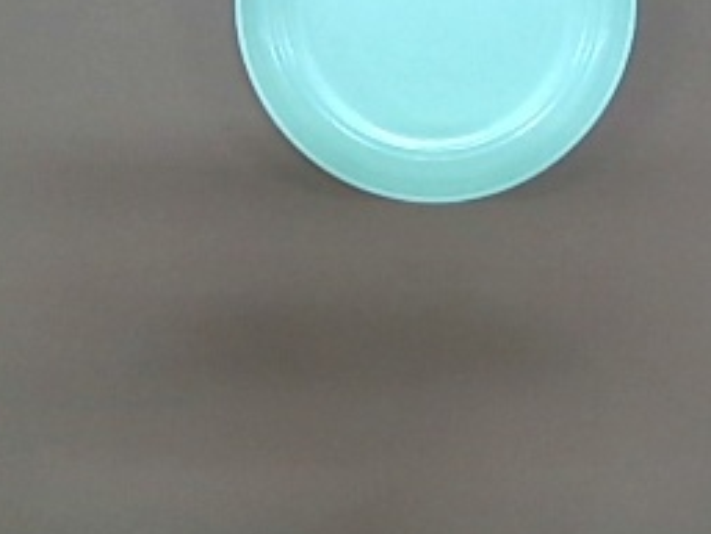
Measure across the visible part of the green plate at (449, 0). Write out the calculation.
True span ≈ 19.6 cm
Opposite edges: (236, 0), (634, 0)
Span in pixels = 634 − 236 = 398 px
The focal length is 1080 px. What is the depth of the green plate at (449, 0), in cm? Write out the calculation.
Depth = focal length × true span ÷ span in pixels = 1080 × 19.6 ÷ 398 = 53.2 cm
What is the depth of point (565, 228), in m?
0.585
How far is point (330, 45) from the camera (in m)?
0.549
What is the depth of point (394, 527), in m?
0.627
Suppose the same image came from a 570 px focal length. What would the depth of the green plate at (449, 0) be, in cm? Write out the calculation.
Depth = focal length × true span ÷ span in pixels = 570 × 19.6 ÷ 398 = 28.1 cm
